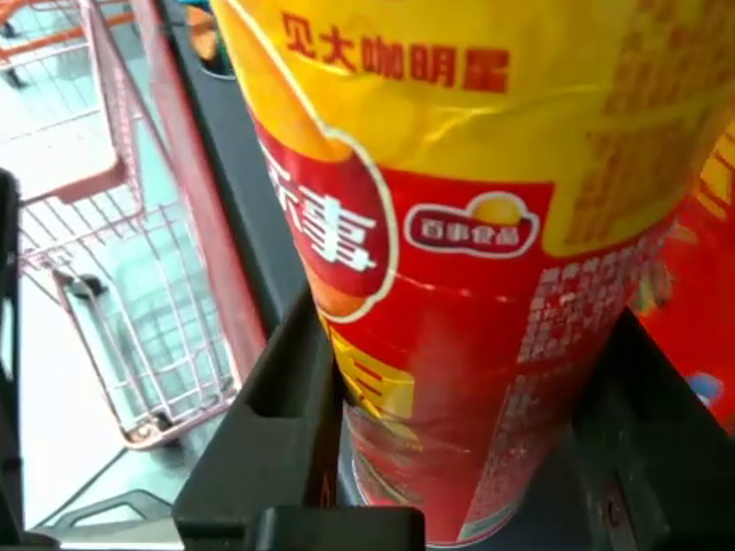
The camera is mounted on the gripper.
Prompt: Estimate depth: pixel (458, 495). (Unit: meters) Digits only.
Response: 0.114

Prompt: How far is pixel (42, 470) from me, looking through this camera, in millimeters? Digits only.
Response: 1171

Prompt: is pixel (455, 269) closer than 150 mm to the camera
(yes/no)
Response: Yes.

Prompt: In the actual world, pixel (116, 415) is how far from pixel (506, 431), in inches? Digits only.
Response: 47.3

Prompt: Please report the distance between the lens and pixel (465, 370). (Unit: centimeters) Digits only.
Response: 7.8

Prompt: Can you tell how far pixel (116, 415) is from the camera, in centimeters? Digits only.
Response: 113.2

